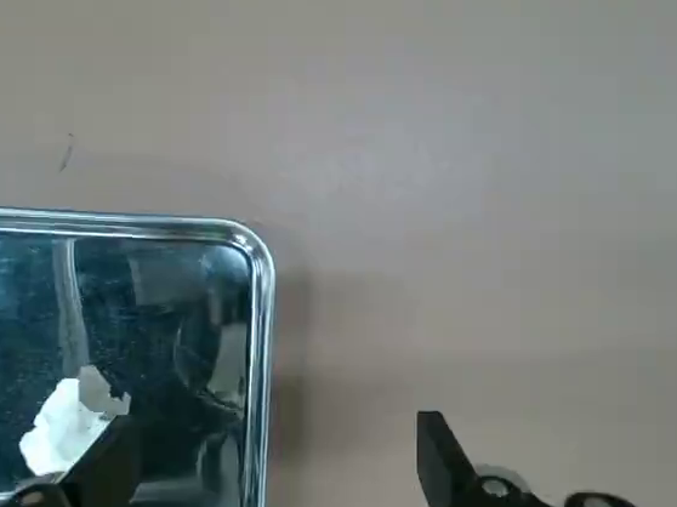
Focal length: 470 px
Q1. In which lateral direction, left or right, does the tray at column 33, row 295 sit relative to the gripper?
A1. Left.

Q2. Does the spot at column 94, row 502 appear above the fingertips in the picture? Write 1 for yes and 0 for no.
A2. 0.

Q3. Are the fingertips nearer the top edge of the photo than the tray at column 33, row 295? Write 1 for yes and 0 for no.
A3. 0.

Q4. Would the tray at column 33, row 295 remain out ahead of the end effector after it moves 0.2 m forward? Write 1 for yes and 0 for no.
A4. 0

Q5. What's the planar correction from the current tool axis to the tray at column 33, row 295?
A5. Left 0.135 m / up 0.022 m.

